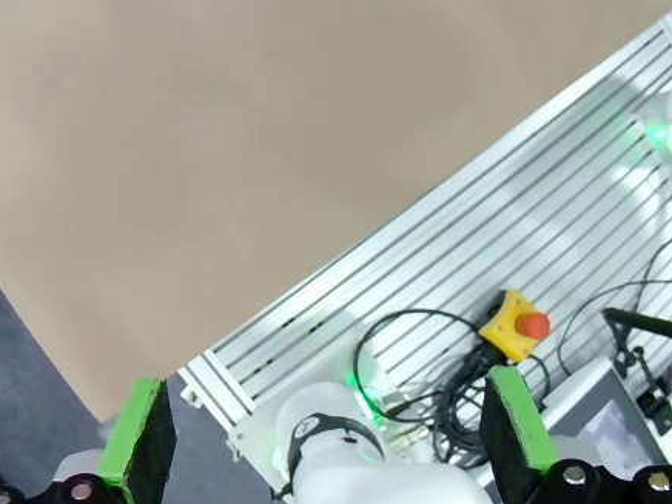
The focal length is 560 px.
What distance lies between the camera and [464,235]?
81.3 cm

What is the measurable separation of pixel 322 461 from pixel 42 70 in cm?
56.3

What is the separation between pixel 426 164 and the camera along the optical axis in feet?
2.159

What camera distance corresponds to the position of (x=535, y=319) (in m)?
0.736

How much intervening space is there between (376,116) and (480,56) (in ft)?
0.516

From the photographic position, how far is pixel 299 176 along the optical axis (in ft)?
2.104

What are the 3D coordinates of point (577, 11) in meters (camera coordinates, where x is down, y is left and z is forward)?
(-0.326, -0.332, 0.668)

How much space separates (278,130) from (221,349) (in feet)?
1.091

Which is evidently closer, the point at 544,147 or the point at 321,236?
the point at 321,236

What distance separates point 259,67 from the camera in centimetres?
62.6

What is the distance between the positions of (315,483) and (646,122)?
771mm

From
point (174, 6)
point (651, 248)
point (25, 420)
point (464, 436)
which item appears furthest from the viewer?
point (25, 420)

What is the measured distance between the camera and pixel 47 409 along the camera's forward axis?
148.3 centimetres

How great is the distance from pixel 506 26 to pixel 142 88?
45.9 cm

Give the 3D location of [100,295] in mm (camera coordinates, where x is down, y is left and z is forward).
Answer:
(52, 277, 622)

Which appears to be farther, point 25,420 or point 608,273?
point 25,420

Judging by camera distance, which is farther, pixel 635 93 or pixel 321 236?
pixel 635 93

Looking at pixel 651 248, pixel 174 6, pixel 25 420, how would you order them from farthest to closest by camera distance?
pixel 25 420, pixel 651 248, pixel 174 6

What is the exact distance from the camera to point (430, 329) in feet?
2.680

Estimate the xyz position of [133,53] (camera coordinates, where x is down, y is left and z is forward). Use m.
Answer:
(-0.235, 0.240, 0.606)

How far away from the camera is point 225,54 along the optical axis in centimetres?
62.0

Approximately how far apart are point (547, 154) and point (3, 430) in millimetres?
1660

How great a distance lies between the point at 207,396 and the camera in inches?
30.94
